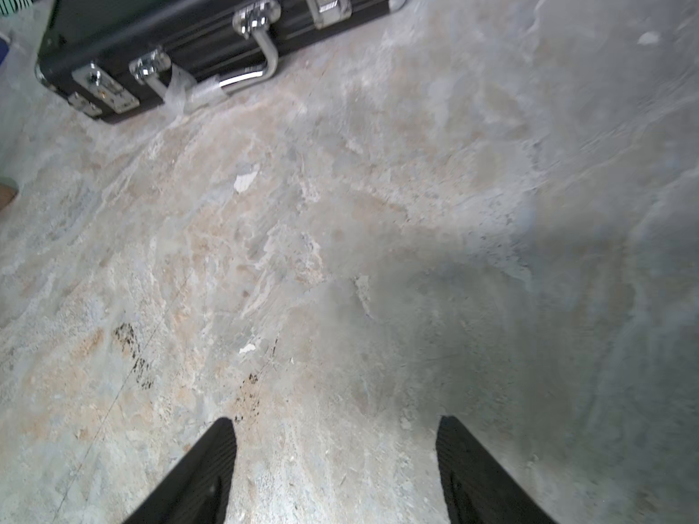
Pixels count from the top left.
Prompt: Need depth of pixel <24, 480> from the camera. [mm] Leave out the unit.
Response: 190

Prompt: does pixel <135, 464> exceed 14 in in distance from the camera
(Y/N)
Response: N

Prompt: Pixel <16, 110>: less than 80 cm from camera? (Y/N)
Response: Y

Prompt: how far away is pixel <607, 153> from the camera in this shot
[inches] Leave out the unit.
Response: 6.4

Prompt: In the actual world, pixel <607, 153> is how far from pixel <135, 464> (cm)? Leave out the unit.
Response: 30.8

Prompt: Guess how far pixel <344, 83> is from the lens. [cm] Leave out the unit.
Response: 21.3

